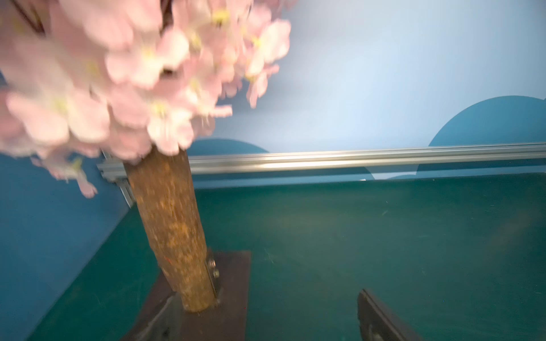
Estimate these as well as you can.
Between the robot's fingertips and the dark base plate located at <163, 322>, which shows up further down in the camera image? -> The dark base plate located at <163, 322>.
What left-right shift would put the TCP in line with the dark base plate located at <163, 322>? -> 4.2 cm to the left.
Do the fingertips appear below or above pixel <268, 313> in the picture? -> Above.
